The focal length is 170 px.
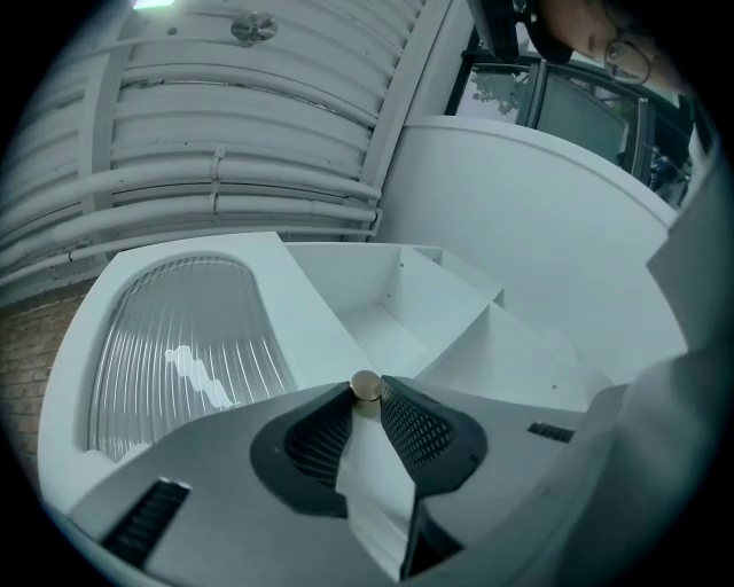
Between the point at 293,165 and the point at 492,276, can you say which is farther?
the point at 293,165

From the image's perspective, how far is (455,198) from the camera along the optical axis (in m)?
0.933

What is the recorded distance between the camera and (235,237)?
0.765 ft

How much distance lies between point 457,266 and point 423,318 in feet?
1.074

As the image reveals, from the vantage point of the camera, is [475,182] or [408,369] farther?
[475,182]

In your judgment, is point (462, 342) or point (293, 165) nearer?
point (462, 342)

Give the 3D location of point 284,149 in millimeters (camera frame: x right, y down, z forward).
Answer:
(-561, -965, 901)

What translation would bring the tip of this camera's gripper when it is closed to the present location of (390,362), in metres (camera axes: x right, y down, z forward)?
(0.057, 0.154, 0.378)

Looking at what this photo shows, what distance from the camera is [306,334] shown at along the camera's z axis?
143 mm

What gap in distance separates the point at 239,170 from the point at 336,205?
56.7 cm

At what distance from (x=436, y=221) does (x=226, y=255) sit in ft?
3.797

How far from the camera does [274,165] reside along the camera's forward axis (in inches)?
25.86

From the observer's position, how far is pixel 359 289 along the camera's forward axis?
56.1cm

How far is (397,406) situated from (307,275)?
1.207 feet

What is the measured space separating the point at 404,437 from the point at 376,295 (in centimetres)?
56.7

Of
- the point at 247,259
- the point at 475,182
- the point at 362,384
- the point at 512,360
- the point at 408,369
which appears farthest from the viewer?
the point at 475,182

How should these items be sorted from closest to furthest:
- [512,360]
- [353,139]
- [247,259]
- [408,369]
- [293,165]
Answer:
[408,369], [247,259], [512,360], [293,165], [353,139]

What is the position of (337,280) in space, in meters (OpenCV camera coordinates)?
(-0.086, -0.034, 0.477)

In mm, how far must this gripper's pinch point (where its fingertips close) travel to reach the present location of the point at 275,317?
105

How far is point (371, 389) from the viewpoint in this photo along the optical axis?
0.105m

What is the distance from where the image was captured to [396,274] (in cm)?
60.4

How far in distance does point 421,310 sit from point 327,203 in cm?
82.2

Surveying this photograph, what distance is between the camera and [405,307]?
0.606m

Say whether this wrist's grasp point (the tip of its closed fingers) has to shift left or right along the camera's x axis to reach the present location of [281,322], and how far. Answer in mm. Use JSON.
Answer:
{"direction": "left", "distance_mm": 86}

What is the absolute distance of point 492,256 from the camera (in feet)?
2.756

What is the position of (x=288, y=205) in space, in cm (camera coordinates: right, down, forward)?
(-41.6, -45.3, 80.0)

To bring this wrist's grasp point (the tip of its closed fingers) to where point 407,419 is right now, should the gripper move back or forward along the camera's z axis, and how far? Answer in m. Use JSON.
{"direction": "back", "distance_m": 0.032}
